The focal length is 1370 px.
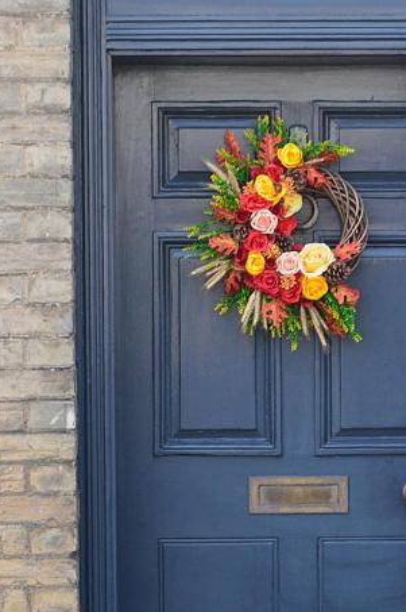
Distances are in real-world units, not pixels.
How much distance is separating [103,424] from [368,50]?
1.44m

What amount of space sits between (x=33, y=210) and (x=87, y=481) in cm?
87

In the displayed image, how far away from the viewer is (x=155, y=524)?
14.8 feet

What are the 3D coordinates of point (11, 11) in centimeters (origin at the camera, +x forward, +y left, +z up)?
(416, 58, 89)

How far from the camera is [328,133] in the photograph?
442 cm

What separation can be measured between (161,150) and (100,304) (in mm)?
541

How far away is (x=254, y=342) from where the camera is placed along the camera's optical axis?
446 centimetres

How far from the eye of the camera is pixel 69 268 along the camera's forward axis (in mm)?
4199

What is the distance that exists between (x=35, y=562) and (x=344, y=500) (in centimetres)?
101

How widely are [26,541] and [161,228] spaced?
1.07 m

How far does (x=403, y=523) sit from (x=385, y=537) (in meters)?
0.08

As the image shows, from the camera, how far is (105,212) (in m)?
4.30

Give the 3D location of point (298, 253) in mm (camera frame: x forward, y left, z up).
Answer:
(4302, -301, 165)

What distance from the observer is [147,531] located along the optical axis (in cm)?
450

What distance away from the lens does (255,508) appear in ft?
14.7

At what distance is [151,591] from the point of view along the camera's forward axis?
4.51m

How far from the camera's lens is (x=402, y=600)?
4.50 meters

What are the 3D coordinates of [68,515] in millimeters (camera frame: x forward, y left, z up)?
(4235, 413, -640)
